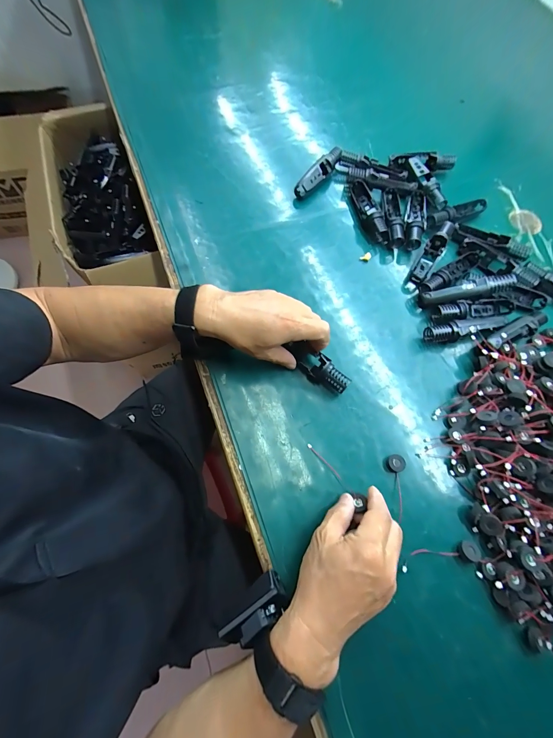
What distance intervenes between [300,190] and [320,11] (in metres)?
0.771

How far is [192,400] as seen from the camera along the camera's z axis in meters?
0.596

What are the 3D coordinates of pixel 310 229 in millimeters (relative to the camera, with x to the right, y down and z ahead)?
(57, -231, 493)

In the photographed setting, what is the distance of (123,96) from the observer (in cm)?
91.0

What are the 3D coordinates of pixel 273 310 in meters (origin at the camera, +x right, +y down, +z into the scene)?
(-0.004, -0.065, 0.331)

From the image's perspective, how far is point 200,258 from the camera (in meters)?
0.461

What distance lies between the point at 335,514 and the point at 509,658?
229mm

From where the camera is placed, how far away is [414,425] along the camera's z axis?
0.387m

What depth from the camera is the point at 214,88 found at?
65.4 centimetres

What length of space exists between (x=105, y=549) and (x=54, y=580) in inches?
2.02

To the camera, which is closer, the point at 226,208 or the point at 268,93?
the point at 226,208

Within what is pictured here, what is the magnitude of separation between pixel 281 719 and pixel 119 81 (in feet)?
4.556

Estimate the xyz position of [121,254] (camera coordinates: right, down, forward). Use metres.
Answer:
(-0.342, -0.252, 0.654)

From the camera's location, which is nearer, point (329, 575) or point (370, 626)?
point (329, 575)

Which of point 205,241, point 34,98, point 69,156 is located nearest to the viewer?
point 205,241

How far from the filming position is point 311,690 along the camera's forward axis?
0.785 feet

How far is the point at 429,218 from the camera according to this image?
50.3 centimetres

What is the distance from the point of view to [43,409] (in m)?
0.295

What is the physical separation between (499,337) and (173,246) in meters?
0.487

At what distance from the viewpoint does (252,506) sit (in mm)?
346

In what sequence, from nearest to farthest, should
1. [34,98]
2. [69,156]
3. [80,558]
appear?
[80,558], [69,156], [34,98]

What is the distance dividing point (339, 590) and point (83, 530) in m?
0.224

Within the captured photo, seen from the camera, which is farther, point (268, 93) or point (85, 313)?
point (268, 93)
